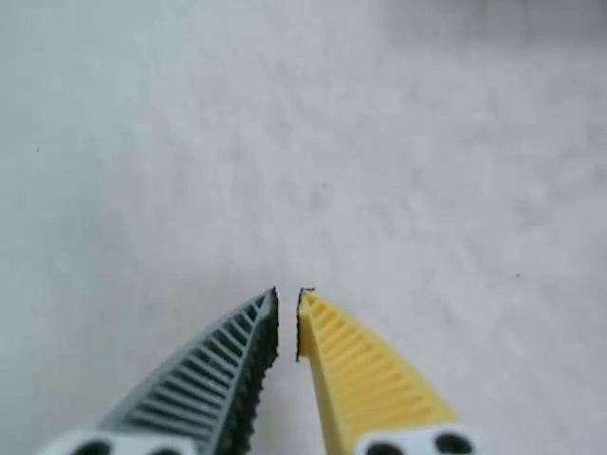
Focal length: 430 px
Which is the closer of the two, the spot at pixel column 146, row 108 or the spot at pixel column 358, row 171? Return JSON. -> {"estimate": "spot at pixel column 358, row 171"}
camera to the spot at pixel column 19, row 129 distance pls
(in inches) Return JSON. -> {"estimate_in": 10.5}
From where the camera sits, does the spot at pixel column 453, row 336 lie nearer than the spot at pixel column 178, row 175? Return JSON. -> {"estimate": true}
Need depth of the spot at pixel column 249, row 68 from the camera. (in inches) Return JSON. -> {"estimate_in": 9.3}
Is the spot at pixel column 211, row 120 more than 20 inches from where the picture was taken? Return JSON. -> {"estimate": false}
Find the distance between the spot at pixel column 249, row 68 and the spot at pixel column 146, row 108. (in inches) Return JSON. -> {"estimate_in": 2.5}
